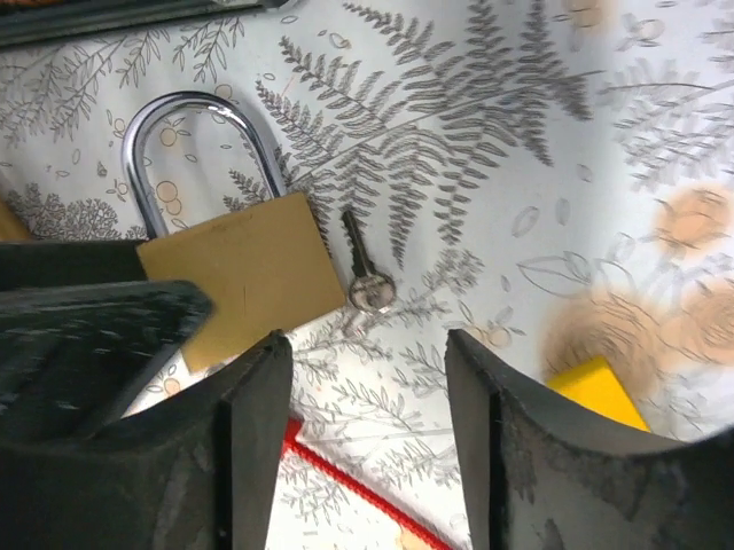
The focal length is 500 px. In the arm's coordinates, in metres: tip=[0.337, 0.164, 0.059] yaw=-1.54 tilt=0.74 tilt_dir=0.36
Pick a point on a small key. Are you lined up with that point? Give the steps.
Small key: pixel (364, 269)
Spot straight below the gripper: (409, 301)
Gap right in the picture: about -0.019 m
Gap up in the picture: about 0.013 m
Picture right, in the arm's axes = (cos(yaw), sin(yaw)) = (cos(-1.54), sin(-1.54)) = (0.031, -1.000)
Picture up, in the arm's axes = (-sin(yaw), cos(yaw)) = (1.000, 0.031)
Move = gap right * picture right + gap up * picture up = -0.019 * (0.031, -1.000) + 0.013 * (1.000, 0.031) = (0.012, 0.019) m
New position = tip + move = (0.337, 0.164) + (0.012, 0.019) = (0.349, 0.183) m
Distance to move = sqrt(0.012^2 + 0.019^2) = 0.022 m
Lined up (within 0.02 m)? 0.022 >= 0.02, so no
